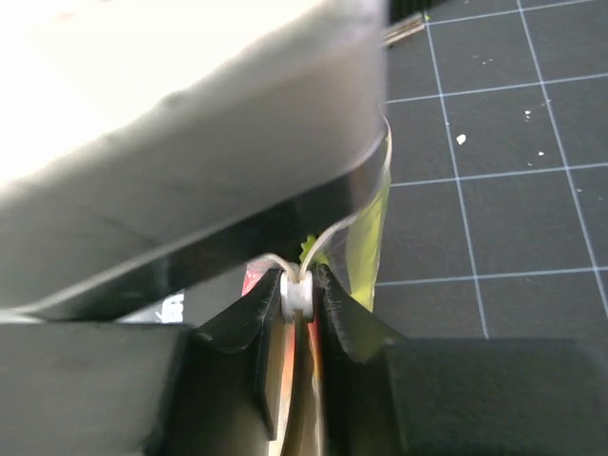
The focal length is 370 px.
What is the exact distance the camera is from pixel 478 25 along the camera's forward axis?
1.432 feet

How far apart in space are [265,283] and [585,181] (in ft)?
1.27

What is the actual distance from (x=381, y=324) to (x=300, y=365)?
0.119 ft

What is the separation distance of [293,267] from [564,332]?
0.32 meters

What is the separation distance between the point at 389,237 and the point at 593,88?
27.2cm

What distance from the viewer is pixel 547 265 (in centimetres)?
34.9

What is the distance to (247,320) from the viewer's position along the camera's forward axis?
8.6cm

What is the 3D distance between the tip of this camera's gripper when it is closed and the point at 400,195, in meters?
0.27

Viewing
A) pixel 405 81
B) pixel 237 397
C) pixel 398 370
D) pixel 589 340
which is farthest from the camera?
pixel 405 81

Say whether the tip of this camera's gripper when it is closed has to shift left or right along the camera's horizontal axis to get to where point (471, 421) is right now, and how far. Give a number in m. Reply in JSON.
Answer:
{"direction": "right", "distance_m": 0.016}

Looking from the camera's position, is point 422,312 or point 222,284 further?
point 222,284

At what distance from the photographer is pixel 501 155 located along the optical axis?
387 millimetres

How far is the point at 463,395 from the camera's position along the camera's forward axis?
0.03 m

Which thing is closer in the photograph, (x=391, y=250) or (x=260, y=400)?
(x=260, y=400)

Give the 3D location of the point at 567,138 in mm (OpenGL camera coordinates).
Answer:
(272, 93, -381)

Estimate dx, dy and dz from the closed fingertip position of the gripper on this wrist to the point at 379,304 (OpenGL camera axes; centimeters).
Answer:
(7.5, -5.7, -21.3)

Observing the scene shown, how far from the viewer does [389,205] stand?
1.279 ft

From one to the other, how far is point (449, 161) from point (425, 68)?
4.81 inches

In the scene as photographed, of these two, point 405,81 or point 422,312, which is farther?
point 405,81

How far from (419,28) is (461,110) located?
0.406 ft

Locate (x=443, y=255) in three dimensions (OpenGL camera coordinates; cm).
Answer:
(13.6, -2.7, -36.6)

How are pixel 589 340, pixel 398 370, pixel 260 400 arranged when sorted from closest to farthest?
pixel 398 370 → pixel 260 400 → pixel 589 340

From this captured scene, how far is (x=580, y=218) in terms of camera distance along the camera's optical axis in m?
0.36

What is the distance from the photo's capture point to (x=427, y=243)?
37.2cm

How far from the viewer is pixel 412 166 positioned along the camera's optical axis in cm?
39.8

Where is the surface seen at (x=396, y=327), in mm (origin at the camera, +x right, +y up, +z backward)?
(87, -95, -354)

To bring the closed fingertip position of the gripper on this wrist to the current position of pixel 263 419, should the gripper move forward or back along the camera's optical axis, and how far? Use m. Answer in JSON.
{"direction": "back", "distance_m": 0.063}
